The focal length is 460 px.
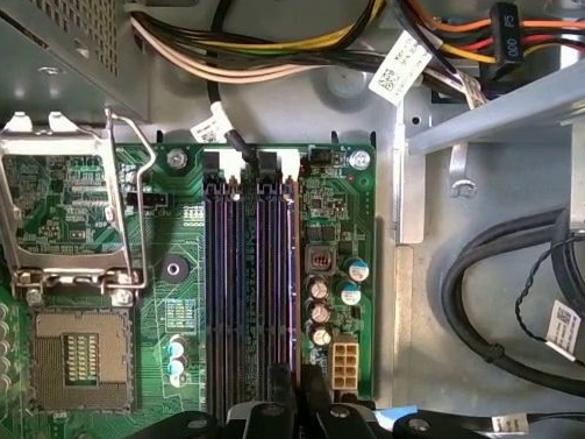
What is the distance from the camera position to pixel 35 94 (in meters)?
0.134

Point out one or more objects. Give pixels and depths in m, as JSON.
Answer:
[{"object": "CPU socket", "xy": [79, 360], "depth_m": 0.177}]

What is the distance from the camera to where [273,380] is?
14.9 centimetres

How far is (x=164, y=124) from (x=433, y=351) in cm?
15.1

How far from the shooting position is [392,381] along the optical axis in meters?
0.201

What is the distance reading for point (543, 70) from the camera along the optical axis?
19.1 cm

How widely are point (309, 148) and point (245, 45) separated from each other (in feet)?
0.152

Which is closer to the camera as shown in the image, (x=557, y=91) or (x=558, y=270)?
(x=557, y=91)

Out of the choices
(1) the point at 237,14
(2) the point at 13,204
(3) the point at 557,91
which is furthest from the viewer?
(1) the point at 237,14

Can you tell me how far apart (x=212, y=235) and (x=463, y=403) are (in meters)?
0.136

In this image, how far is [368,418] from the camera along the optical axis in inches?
4.57

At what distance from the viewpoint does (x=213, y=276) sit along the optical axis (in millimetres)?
177

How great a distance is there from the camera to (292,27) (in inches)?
7.48

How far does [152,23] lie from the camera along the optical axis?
164mm

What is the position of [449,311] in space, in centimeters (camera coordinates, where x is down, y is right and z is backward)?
(3.9, 6.6, -19.8)

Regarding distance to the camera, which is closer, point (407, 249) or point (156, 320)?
point (156, 320)

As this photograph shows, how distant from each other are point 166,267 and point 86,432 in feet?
0.250

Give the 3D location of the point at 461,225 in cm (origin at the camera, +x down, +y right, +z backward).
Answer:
(0.3, 7.3, -20.3)
